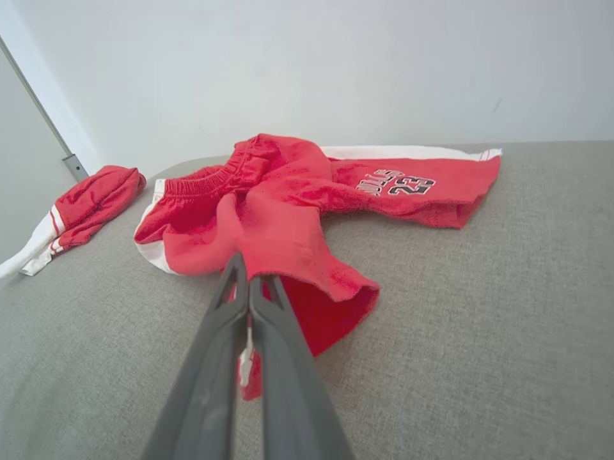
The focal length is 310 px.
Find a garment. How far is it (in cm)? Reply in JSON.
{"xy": [99, 197], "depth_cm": 47.2}
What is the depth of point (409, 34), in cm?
44.0
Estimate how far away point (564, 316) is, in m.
0.15
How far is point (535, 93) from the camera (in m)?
0.40
